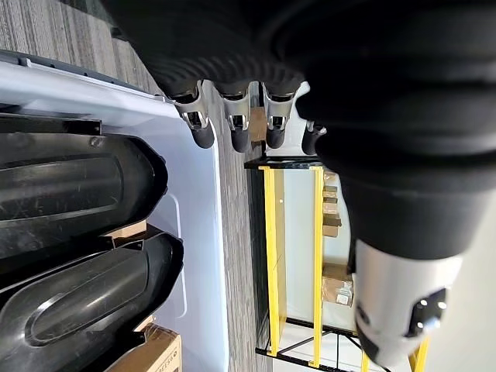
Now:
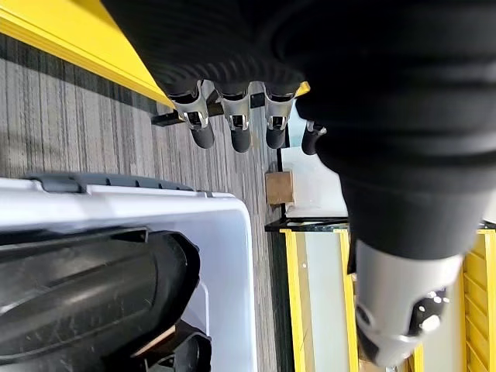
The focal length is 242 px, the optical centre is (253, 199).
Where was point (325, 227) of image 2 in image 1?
[302, 164]
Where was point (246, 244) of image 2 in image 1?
[212, 159]
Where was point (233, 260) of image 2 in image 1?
[200, 174]
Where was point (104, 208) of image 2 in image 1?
[46, 84]
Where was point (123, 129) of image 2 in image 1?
[79, 40]
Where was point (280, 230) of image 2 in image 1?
[259, 167]
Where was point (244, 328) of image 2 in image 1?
[211, 234]
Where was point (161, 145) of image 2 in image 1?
[125, 63]
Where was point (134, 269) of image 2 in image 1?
[96, 167]
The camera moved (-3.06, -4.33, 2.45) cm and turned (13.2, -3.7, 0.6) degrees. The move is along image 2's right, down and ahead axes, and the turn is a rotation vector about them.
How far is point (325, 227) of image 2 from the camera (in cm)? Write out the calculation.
Same point in image 1: (302, 164)
Lens distortion: small
Corrected for the turn = (302, 164) rotated by (-13.2, 3.7, -0.6) degrees = (318, 219)
Disparity in y = 219 - 227 = -8 px, too small to triangulate
Depth ≈ 140.8 cm
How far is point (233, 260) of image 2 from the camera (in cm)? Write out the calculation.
Same point in image 1: (200, 174)
Lens distortion: small
Corrected for the turn = (200, 174) rotated by (-13.2, 3.7, -0.6) degrees = (216, 230)
Disparity in y = 230 - 260 = -30 px
Pixels from centre = 230 - 199 = 31 px
Depth = (focal length × move down - pixels from centre × move ahead) / disparity = (242 × (-4.33) - 31 × 2.45) / (-30) = (-1047.86 - 75.95) / (-30) = -1123.81 / (-30) = 37.5 cm
